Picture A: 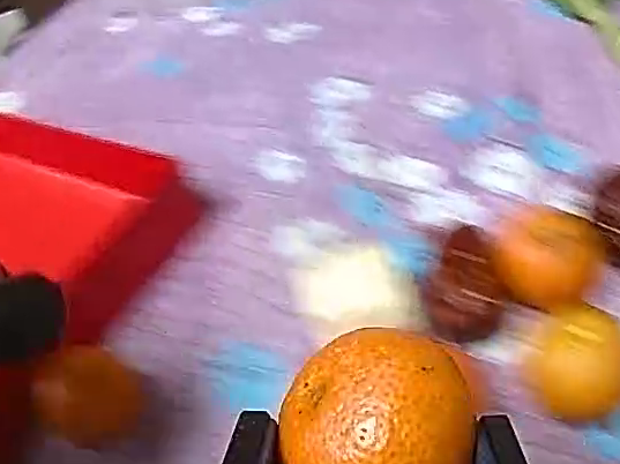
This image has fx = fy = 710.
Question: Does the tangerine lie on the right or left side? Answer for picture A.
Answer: Right

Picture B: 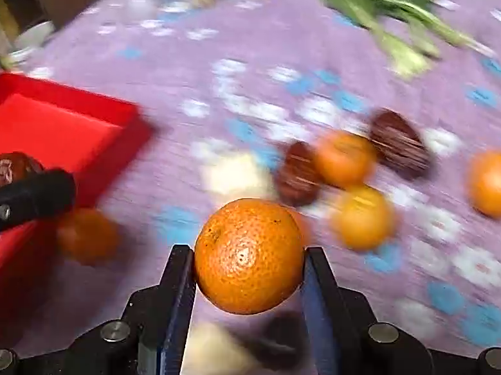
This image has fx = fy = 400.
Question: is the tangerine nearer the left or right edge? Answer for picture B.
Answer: Right

